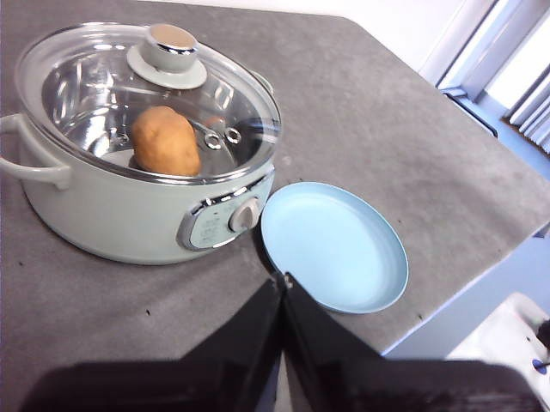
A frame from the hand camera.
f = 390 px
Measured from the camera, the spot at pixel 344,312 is 428 mm away.
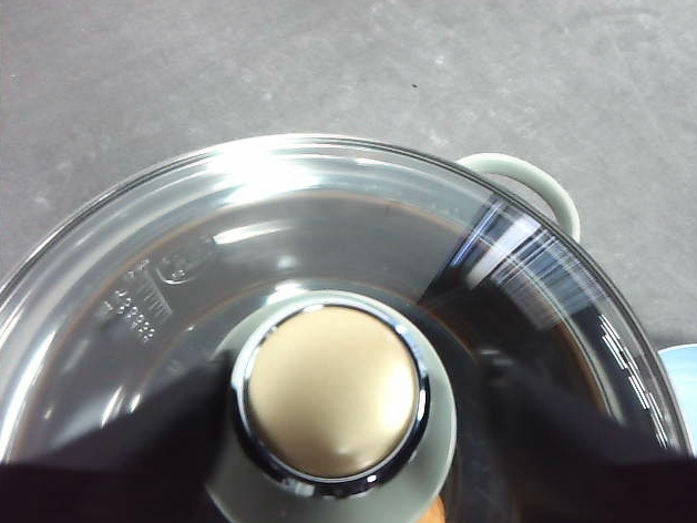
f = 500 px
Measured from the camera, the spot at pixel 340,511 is 119 mm away.
